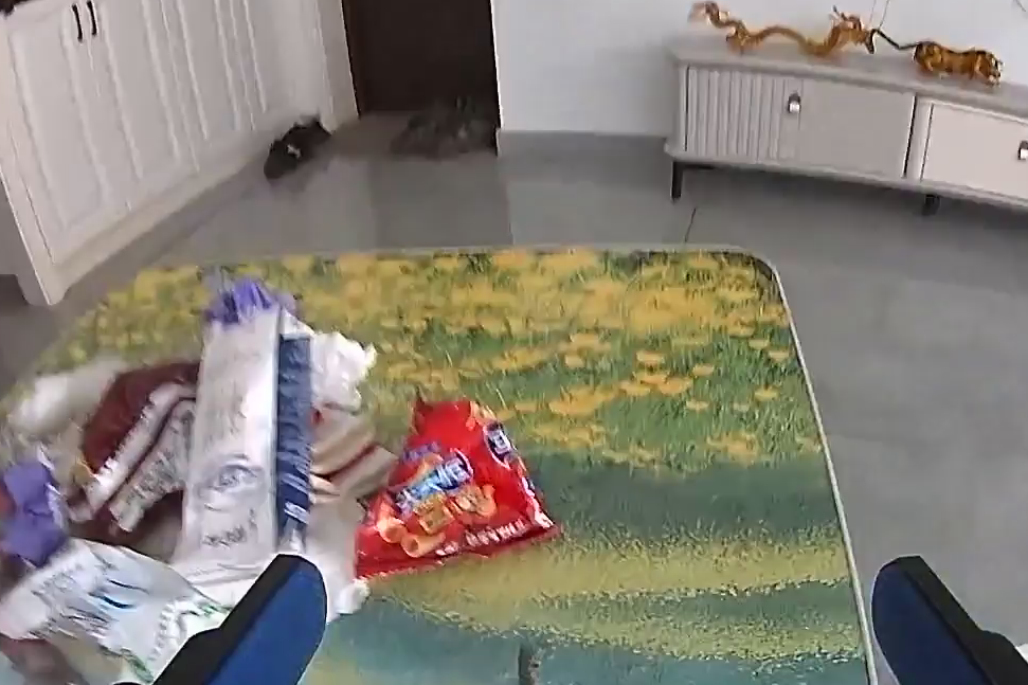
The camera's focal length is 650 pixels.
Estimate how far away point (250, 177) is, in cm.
219.4
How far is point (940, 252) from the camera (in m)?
1.50
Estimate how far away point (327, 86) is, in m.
2.51
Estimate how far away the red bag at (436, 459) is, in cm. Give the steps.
Real size: about 6.7 cm
Edges: (423, 399), (458, 557)
Apparent size = sqrt((458 - 423)^2 + (557 - 399)^2) = 162 px
Distance from the camera = focal length * real size / apparent size = 650 * 6.7 / 162 = 26.9 cm
